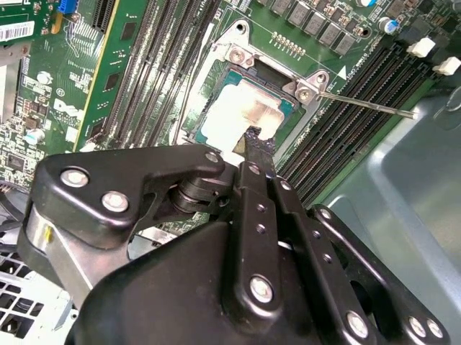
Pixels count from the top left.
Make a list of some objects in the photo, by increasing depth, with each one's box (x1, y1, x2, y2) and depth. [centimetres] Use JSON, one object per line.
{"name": "green RAM module", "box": [73, 0, 146, 150], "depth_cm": 13.5}
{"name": "green motherboard", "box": [0, 0, 460, 206], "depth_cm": 14.6}

